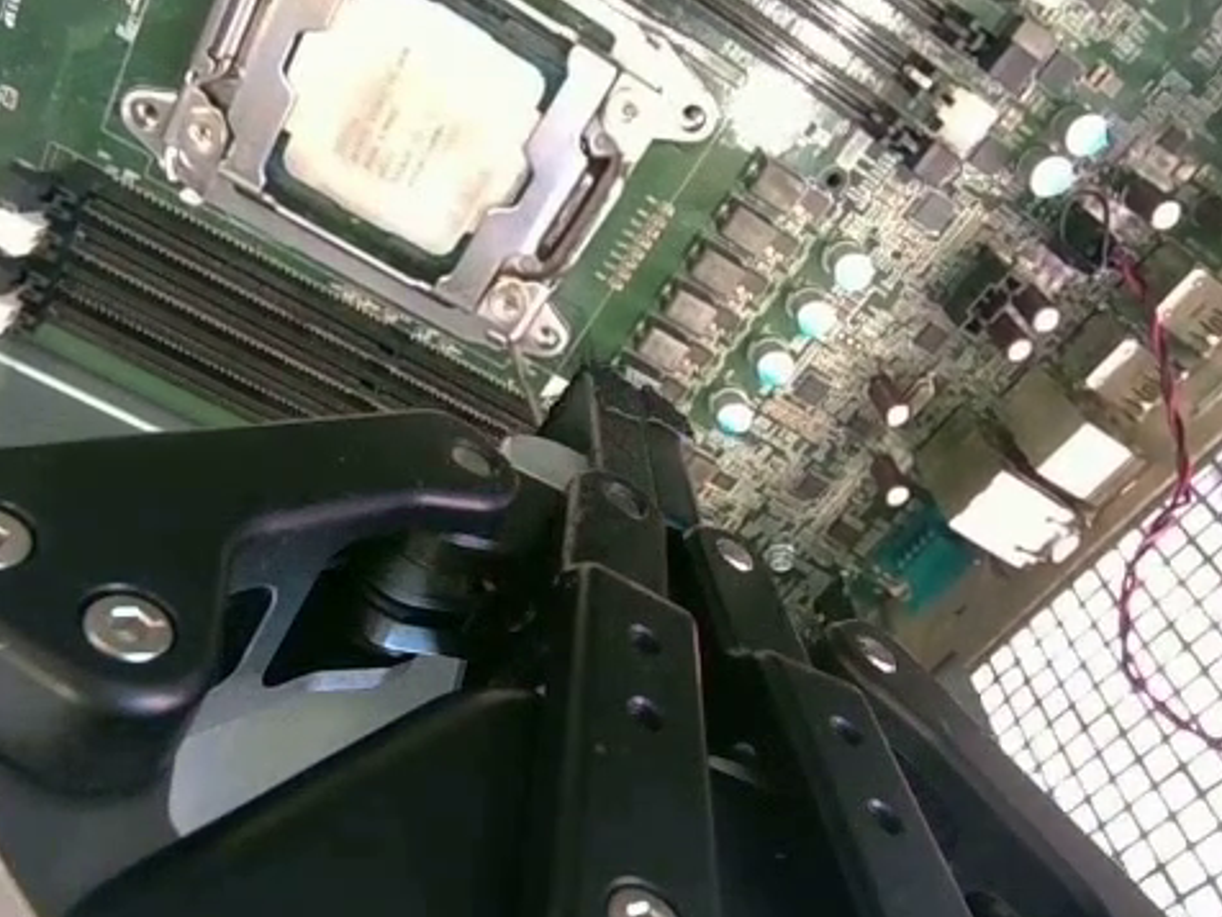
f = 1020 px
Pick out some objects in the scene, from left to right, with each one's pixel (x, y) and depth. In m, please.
- black memory slot: [165, 345]; 0.229 m
- black memory slot: [170, 283]; 0.221 m

